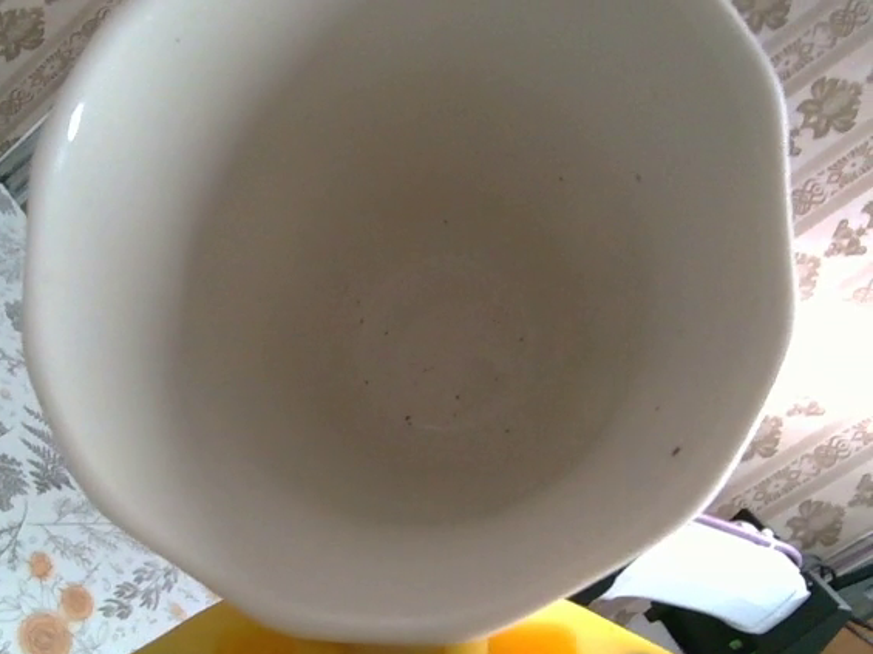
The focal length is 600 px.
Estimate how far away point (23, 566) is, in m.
0.428
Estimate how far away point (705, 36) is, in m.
0.063
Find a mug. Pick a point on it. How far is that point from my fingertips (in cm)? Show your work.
Where the fingertips would meet: at (395, 592), depth ≈ 9.4 cm
Mug: at (410, 309), depth ≈ 12.6 cm
Ahead = object depth - fingertip depth = 12.6 - 9.4 = 3.2 cm
Right of the fingertips ≈ 0.4 cm
Down from the fingertips ≈ -4.7 cm
Total distance = sqrt(ahead^2 + right^2 + down^2) = sqrt(3.2^2 + 0.4^2 + (-4.7)^2) = 5.7 cm
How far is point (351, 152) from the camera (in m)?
0.102
